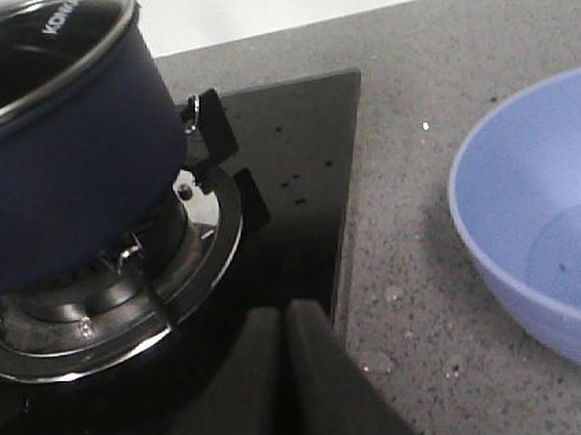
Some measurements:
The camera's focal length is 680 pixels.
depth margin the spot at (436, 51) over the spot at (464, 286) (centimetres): 16.7
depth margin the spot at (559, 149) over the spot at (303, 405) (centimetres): 23.8
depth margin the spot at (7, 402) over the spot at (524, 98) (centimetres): 4.9
